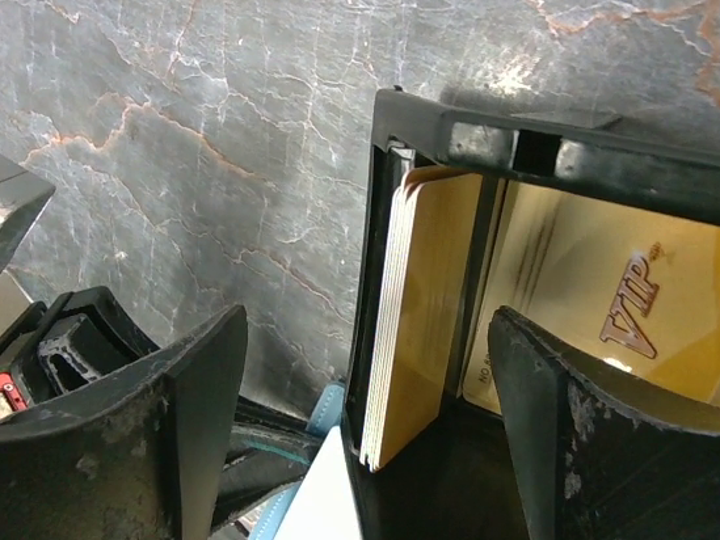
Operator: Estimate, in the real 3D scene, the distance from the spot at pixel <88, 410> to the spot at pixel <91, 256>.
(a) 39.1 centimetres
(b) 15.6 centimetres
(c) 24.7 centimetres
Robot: (c)
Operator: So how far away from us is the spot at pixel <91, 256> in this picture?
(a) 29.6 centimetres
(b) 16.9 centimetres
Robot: (a)
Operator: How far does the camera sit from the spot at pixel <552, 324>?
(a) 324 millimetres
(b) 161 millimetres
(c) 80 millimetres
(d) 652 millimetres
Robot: (b)
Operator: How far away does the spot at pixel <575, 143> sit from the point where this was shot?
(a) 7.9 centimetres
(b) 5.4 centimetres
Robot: (a)
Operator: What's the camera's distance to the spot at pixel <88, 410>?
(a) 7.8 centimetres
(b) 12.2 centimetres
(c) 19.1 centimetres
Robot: (a)
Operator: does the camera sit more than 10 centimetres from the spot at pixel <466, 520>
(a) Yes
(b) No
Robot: (a)
